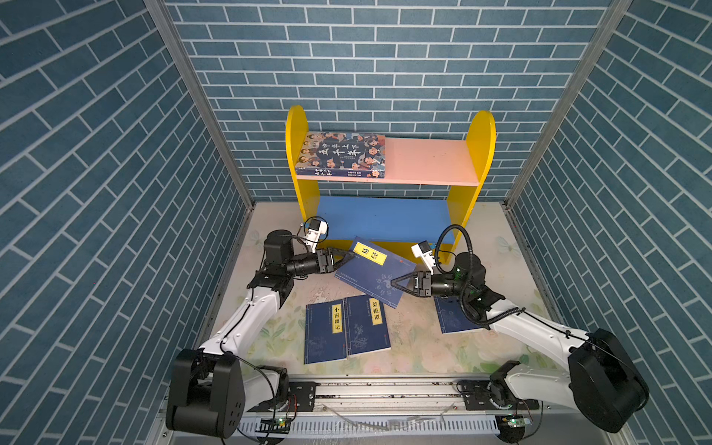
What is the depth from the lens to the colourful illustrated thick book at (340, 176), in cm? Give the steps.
Edges: (297, 175), (384, 178)
True size ≈ 23.3 cm
Size in the image = √((384 - 297)² + (178 - 175)²) = 87 px
Focal length ≈ 270 px
Distance from the camera = focal length × true size / size in the image = 270 × 23.3 / 87 = 72.3 cm
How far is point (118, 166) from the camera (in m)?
0.617
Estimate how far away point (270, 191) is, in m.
1.253
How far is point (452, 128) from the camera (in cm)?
100.5
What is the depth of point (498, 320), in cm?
58.0
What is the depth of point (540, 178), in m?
1.072
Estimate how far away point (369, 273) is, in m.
0.741
